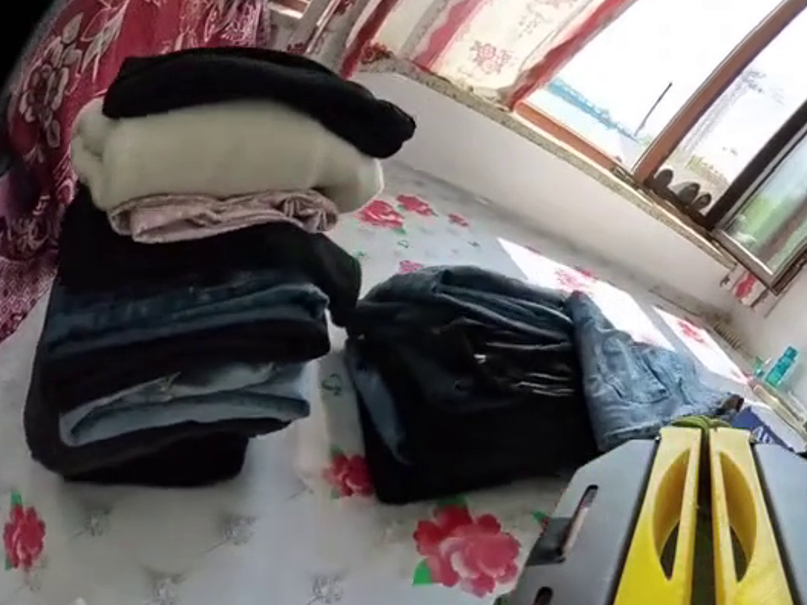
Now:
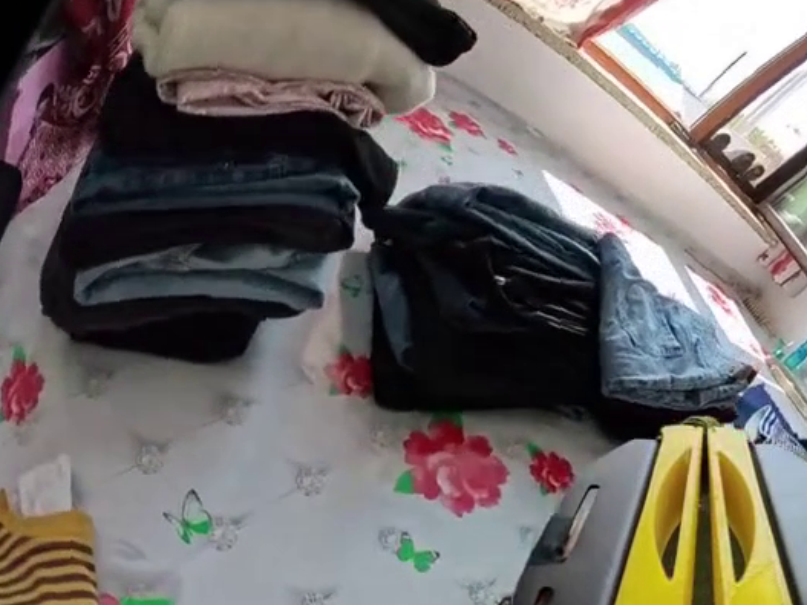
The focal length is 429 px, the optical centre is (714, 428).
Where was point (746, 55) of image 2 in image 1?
[672, 87]
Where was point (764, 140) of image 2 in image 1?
[705, 166]
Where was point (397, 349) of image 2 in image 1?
[390, 443]
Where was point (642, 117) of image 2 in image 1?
[584, 168]
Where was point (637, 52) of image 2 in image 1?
[568, 105]
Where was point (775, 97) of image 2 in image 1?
[708, 123]
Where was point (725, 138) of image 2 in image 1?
[667, 173]
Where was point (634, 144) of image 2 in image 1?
[582, 197]
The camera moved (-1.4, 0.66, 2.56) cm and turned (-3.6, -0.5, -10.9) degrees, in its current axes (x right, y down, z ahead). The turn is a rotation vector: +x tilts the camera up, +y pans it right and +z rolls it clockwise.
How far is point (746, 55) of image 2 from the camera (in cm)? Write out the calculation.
Same point in image 1: (672, 87)
Lens distortion: too large to triangulate
Depth by eye ~ 171.2 cm
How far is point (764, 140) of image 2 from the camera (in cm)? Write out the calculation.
Same point in image 1: (705, 166)
Lens distortion: too large to triangulate
Depth by eye ~ 218.2 cm
